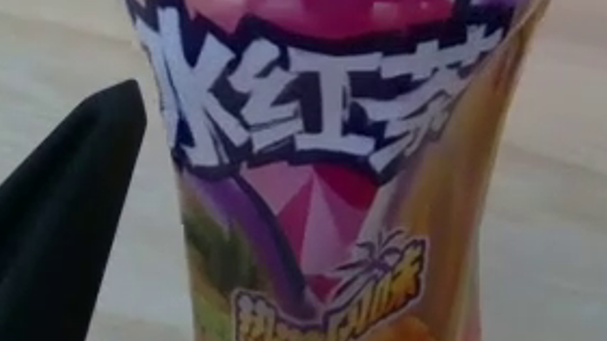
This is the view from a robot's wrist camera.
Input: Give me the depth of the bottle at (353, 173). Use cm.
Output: 8.4
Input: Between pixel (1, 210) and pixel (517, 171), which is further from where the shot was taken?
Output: pixel (517, 171)
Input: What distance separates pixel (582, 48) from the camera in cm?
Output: 33.9
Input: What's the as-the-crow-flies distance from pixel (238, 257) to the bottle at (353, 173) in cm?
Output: 2.5
